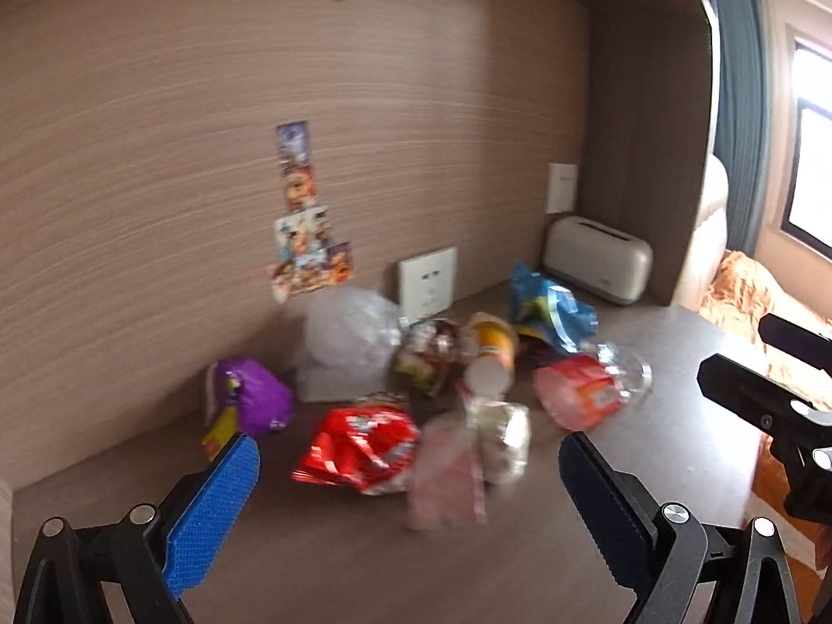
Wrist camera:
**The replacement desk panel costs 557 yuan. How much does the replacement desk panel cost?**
557 yuan

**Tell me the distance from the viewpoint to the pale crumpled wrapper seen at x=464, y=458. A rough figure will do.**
around 25 centimeters

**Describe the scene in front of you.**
A cluster of crumpled wrappers, plastic packaging and used cups lies on a desk against a wood-grain panel. Small colourful pictures are stuck to the panel, and a pale, rounded box-like object stands at the far end. Part of a bed and a bright window can be seen on the right.

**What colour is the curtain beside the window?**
The curtain is a dark teal colour.

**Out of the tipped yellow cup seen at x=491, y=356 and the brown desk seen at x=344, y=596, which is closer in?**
the brown desk

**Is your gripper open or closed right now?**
Your gripper is open, with its two jaws held wide apart.

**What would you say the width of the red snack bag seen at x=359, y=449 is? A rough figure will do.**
around 7 centimeters

